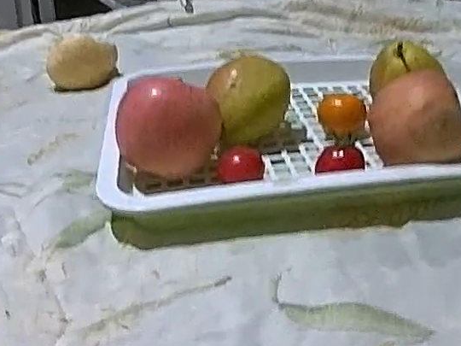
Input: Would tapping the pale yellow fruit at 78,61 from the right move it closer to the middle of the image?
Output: no
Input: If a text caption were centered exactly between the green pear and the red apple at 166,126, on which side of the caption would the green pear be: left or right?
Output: right
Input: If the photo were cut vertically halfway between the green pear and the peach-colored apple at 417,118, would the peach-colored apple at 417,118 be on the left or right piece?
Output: right
